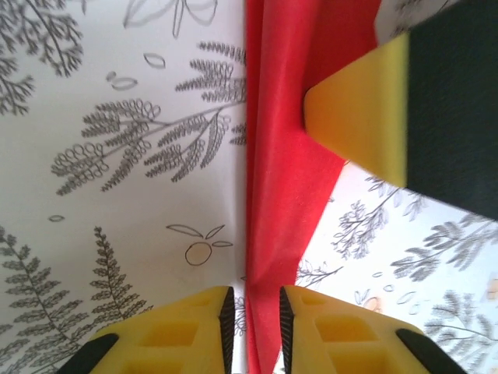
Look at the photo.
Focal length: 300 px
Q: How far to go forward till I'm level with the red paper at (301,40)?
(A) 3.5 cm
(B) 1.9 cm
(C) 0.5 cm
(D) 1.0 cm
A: A
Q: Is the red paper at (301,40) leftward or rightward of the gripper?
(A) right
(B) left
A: A
